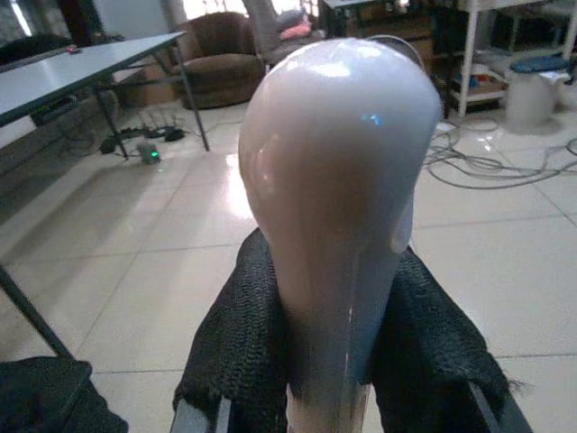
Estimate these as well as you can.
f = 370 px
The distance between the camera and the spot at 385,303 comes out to 6 cm.
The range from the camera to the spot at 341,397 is 7 cm.
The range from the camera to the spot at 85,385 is 75 cm.
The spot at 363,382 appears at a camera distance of 8 cm.
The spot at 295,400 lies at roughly 8 cm from the camera.
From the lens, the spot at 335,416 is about 8 cm away.
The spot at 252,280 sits 7 cm from the camera.
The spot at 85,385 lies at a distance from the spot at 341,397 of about 86 cm.
